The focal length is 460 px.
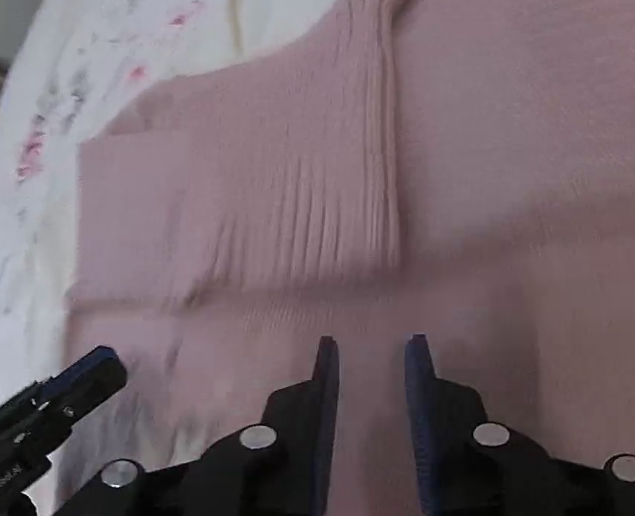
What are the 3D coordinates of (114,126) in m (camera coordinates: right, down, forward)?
(-0.190, -0.117, 0.380)

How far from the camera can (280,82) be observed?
24.6cm

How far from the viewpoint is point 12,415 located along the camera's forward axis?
0.705 ft

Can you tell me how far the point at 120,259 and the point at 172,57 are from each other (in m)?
0.175

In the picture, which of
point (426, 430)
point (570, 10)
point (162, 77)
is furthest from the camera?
point (162, 77)

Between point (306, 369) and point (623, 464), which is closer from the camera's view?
point (623, 464)

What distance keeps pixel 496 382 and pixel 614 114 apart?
9.5 centimetres

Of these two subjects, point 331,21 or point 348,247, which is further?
point 331,21

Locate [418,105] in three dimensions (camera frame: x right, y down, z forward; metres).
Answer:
(0.041, -0.062, 0.176)

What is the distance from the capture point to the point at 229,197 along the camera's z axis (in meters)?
0.250

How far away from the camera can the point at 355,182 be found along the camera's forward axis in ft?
0.621

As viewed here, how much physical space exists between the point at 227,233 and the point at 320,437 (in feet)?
0.557

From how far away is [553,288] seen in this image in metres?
0.125

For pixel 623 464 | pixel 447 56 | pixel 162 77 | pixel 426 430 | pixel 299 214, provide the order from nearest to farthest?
pixel 623 464
pixel 426 430
pixel 447 56
pixel 299 214
pixel 162 77

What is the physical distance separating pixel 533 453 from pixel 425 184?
0.378 ft

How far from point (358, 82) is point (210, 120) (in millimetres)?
121

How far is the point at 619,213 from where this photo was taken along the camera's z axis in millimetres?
114

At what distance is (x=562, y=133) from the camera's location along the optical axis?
0.432 ft

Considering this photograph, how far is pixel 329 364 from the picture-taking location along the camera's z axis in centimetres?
11.3

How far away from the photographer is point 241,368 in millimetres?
212

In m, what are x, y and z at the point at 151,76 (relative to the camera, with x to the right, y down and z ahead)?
(-0.151, -0.157, 0.365)

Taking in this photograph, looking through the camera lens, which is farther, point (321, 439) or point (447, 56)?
point (447, 56)

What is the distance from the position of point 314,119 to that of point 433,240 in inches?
3.83
